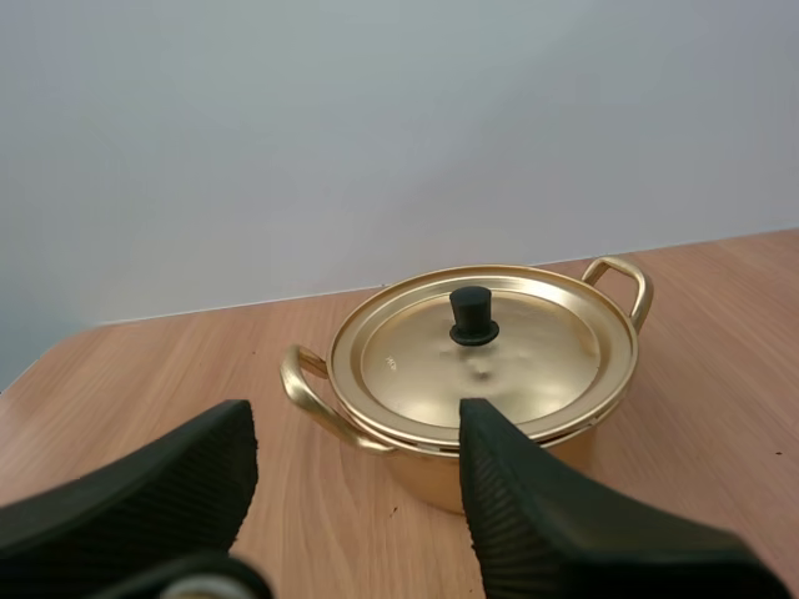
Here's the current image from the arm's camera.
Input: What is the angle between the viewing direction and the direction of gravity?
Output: 61°.
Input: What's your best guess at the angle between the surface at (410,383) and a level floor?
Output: 10°.
